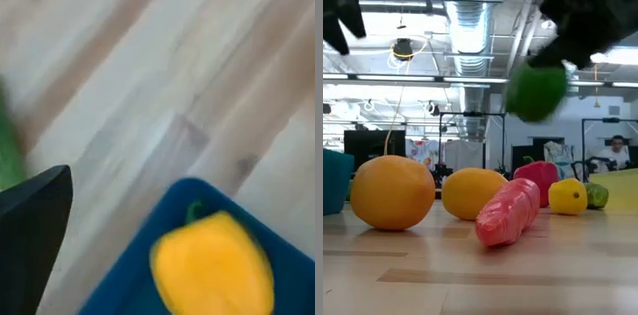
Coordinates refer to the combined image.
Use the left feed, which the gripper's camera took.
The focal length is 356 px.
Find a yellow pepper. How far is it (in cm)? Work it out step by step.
Position in the image: (211, 266)
Edges: (150, 263), (269, 263)
Apparent size = 269 − 150 = 119 px
Real size ≈ 7.8 cm
Depth = focal length × real size ÷ apparent size = 356 × 7.8 ÷ 119 = 23.3 cm
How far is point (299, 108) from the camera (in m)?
0.311
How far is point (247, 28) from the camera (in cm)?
33.6
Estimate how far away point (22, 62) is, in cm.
36.4
